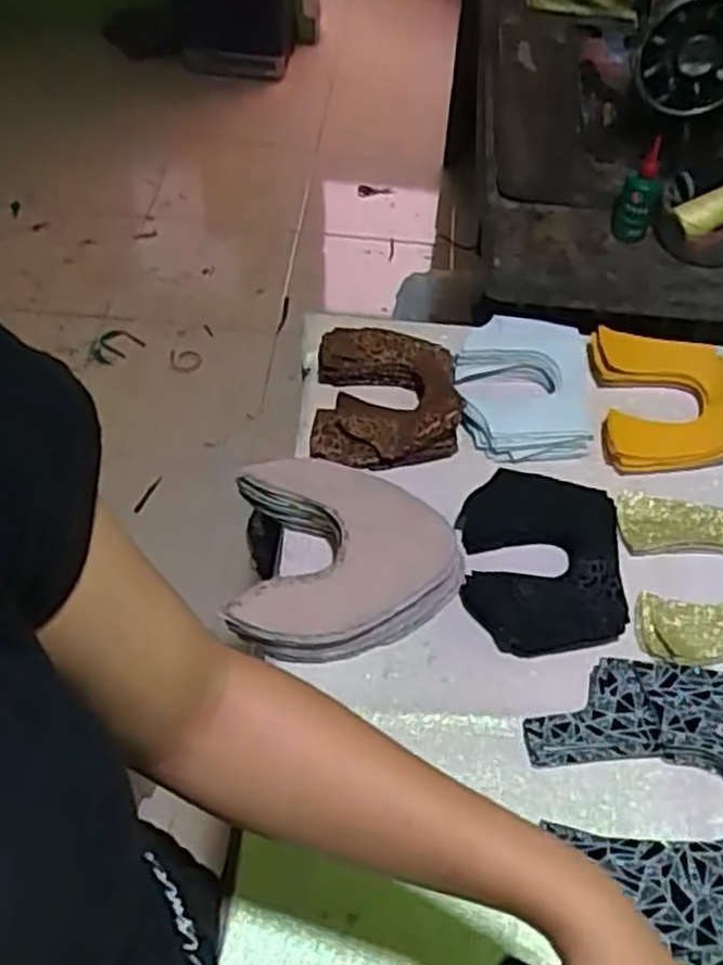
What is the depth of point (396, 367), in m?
0.768
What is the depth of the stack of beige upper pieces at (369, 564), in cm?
65.5
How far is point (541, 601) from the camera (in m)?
0.675
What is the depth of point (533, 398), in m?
0.781
